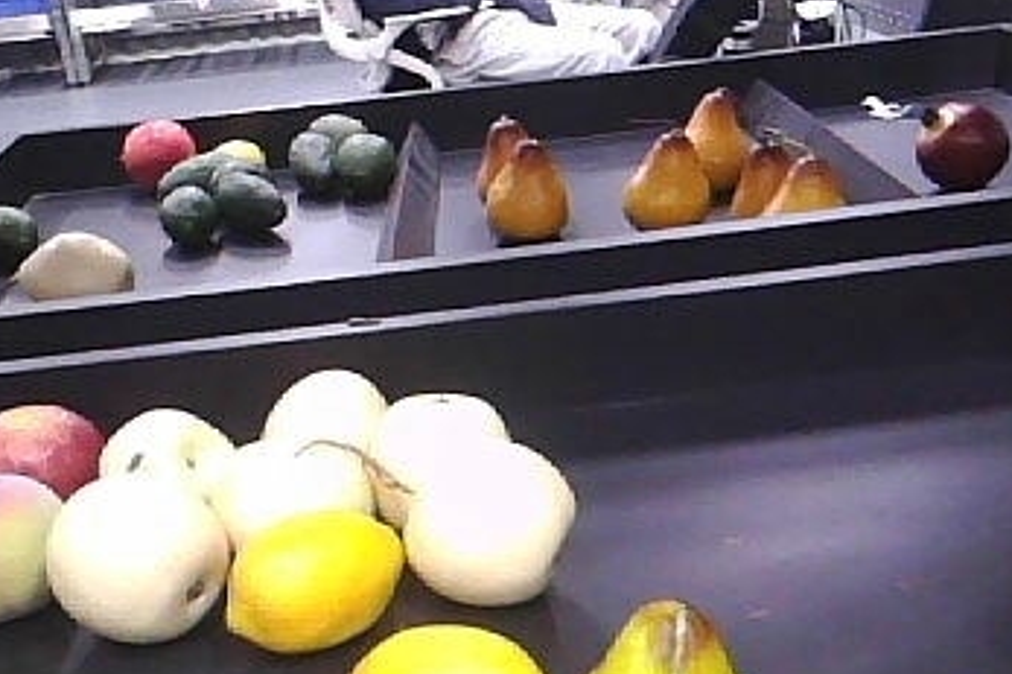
Which way the lemon seen at (316, 576) moves to reach the red-and-yellow apple seen at (51, 444), left or right in the image: left.
Looking at the image, the lemon seen at (316, 576) is positioned relative to the red-and-yellow apple seen at (51, 444) in this vertical direction: down.
